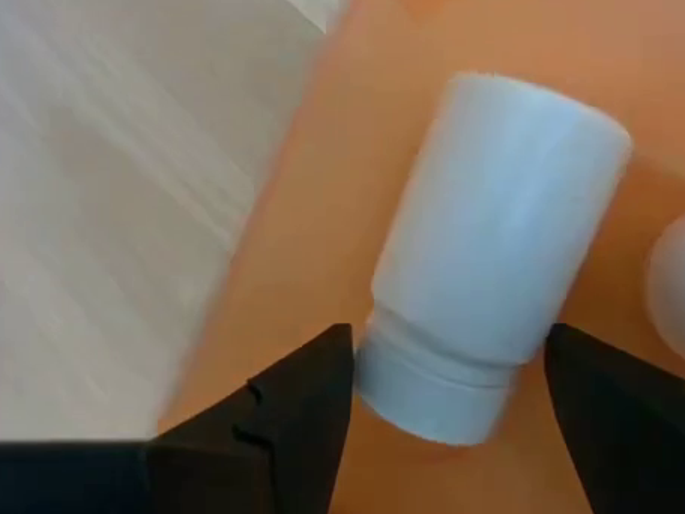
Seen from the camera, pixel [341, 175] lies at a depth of 14.1 cm.
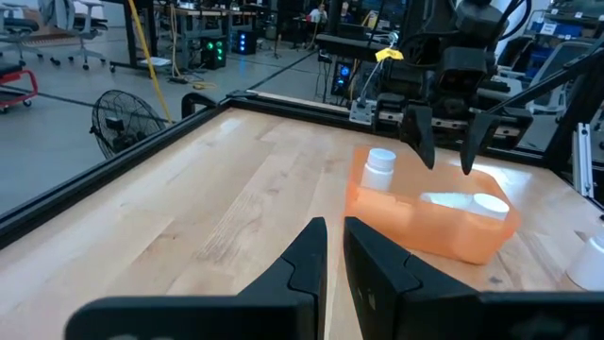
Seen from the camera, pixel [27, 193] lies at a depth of 164.9 cm.
